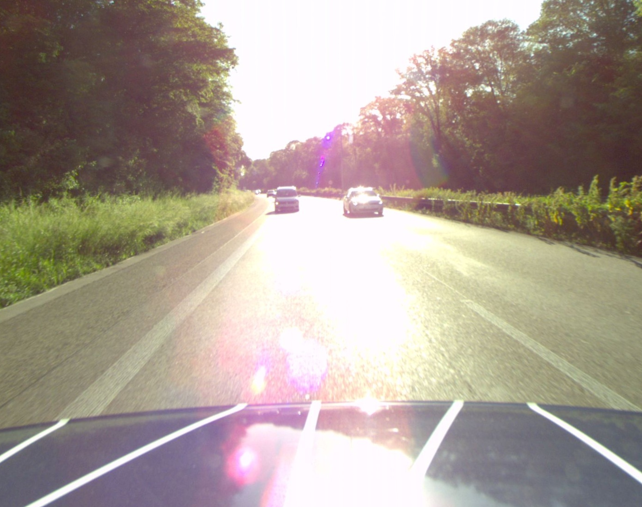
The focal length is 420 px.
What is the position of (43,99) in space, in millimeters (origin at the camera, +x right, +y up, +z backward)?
(-9775, 5444, -14053)

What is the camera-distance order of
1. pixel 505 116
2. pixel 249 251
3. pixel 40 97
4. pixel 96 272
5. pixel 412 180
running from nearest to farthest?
pixel 96 272 < pixel 249 251 < pixel 40 97 < pixel 505 116 < pixel 412 180

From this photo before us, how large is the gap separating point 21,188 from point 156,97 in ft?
39.0

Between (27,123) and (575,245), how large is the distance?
16395 millimetres

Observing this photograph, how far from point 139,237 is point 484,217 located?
1125 cm

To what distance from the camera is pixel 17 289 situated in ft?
22.8

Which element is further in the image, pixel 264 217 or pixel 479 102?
pixel 479 102

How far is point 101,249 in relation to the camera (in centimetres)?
1002

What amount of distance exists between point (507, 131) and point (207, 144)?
1287 inches

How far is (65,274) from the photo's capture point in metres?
8.34

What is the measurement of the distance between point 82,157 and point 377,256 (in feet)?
40.6

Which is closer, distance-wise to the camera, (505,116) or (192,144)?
(192,144)

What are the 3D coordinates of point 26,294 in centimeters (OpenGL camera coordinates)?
(-490, -64, -712)

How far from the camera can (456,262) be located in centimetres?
908

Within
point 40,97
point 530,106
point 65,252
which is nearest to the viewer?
point 65,252

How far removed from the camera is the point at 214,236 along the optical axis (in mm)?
15823

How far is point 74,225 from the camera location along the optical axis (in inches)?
352

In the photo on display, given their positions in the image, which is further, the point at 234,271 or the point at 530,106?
the point at 530,106

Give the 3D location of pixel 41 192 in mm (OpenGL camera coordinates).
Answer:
(-9167, 2034, -13528)

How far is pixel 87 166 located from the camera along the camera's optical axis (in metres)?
16.7

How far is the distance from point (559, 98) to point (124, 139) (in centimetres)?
3569

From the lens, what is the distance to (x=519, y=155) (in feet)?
133

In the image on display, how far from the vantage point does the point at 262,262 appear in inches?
389
